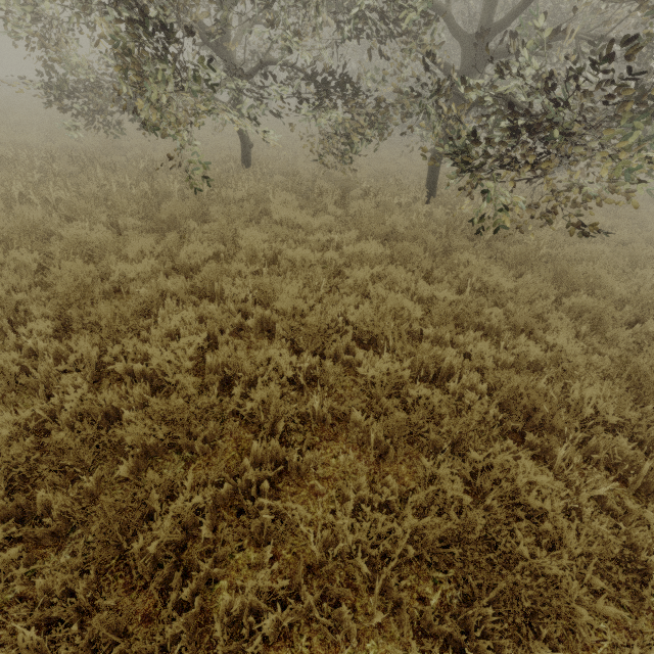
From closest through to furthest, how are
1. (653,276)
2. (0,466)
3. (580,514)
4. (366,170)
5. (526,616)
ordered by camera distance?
(526,616) → (0,466) → (580,514) → (653,276) → (366,170)

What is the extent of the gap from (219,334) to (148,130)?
572cm

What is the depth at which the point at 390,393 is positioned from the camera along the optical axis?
13.9ft

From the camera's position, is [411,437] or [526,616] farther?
[411,437]

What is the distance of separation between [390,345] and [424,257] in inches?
137

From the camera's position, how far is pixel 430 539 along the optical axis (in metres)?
2.50

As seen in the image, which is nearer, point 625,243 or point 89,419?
point 89,419

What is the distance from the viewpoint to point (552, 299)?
5.86 metres

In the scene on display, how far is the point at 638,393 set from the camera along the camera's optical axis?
4.15 meters

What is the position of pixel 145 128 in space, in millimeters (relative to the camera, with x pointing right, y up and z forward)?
(-3872, 4243, 6980)

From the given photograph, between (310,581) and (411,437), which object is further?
(411,437)

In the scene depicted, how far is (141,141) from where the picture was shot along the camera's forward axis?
12734 mm

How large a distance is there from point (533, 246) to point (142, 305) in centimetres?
804

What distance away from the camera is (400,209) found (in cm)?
884

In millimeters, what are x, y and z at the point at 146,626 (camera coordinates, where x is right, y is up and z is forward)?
(-1259, -2094, 2283)

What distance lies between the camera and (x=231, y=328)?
184 inches

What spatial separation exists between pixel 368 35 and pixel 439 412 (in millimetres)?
8042

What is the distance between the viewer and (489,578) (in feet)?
8.13

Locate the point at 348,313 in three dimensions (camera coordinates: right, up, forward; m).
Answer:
(0.33, 0.21, 4.88)

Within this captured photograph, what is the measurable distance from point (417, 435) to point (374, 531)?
130cm

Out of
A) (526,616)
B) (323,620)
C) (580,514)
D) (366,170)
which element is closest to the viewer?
(323,620)

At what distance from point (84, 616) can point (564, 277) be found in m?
8.03

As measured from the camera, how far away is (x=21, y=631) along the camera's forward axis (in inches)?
78.1
